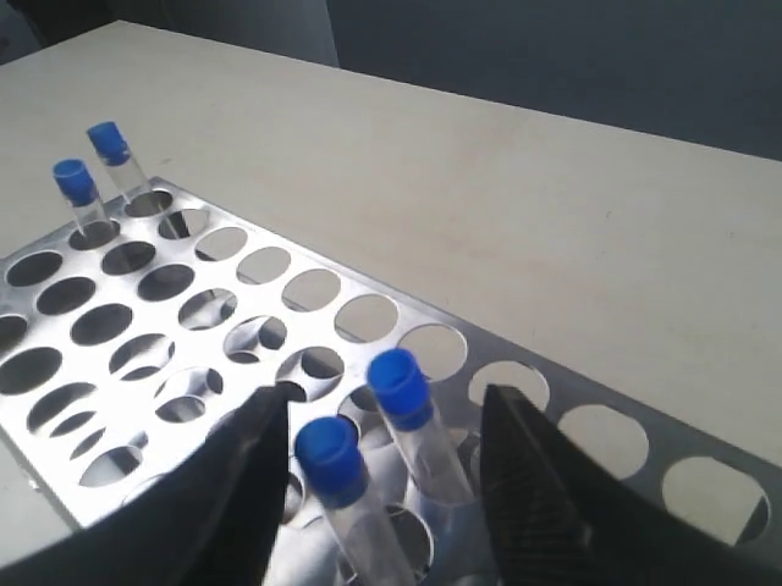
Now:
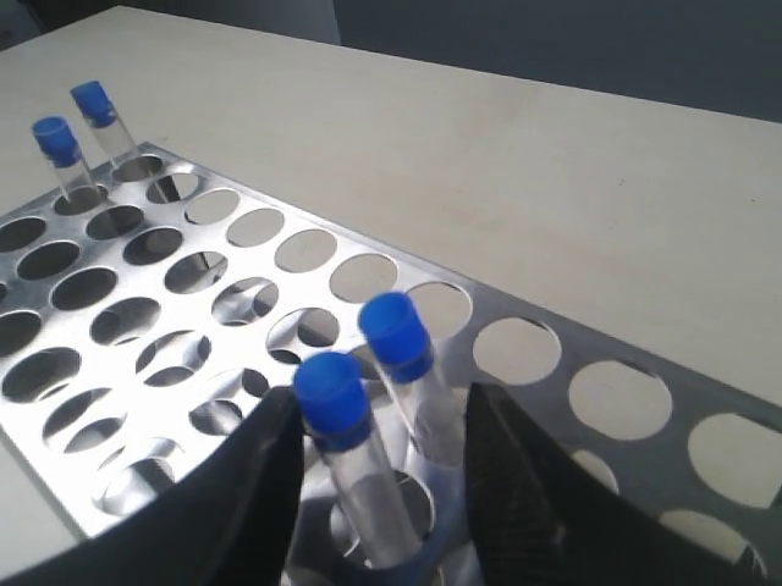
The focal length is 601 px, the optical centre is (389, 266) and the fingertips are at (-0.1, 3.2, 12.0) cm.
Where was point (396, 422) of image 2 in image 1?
[395, 460]
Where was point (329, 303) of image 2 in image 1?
[334, 343]
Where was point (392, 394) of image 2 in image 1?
[392, 435]
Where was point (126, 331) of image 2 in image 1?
[142, 366]
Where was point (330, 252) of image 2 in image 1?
[334, 291]
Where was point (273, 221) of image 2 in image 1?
[280, 259]
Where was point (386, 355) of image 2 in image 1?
[390, 408]
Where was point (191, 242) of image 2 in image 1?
[202, 279]
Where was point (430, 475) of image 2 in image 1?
[429, 511]
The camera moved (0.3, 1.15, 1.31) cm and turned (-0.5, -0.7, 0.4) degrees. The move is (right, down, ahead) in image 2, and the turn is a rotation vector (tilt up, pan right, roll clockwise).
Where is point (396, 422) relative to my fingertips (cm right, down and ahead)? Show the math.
Match in image 1: (395, 460)
Lens distortion: small
Corrected for the turn = (395, 460) rotated by (0.5, 0.7, -0.4) degrees = (404, 454)
Parallax in y = 454 - 422 = 32 px
Pixels from centre = 454 - 266 = 188 px
Depth = (focal length * move down - pixels from centre * move ahead) / parallax = (601 * 1.15 - 188 * 1.31) / 32 = (691.15 - 246.28) / 32 = 444.87 / 32 = 13.9 cm
Right of the camera = (x - centre x) * depth / focal length = (396 - 389) * 13.9 / 601 = 0.2 cm
Down from the camera = (y - centre y) * depth / focal length = (422 - 266) * 13.9 / 601 = 3.6 cm
From the fingertips = (right, down, depth) - fingertips = (0.2, 3.6, 13.9) - (-0.1, 3.2, 12.0) = (0.3, 0.4, 1.9) cm
Between the fingers? no
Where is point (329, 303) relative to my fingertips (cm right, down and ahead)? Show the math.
Match in image 1: (334, 343)
Lens distortion: small
Corrected for the turn = (334, 343) rotated by (0.5, 0.7, -0.4) degrees = (342, 338)
Parallax in y = 338 - 303 = 35 px
Pixels from centre = 338 - 266 = 72 px
Depth = (focal length * move down - pixels from centre * move ahead) / parallax = (601 * 1.15 - 72 * 1.31) / 35 = (691.15 - 94.32) / 35 = 596.83 / 35 = 17.1 cm
Right of the camera = (x - centre x) * depth / focal length = (329 - 389) * 17.1 / 601 = -1.7 cm
Down from the camera = (y - centre y) * depth / focal length = (303 - 266) * 17.1 / 601 = 1.1 cm
From the fingertips = (right, down, depth) - fingertips = (-1.7, 1.1, 17.1) - (-0.1, 3.2, 12.0) = (-1.6, -2.1, 5.1) cm
Between the fingers? no
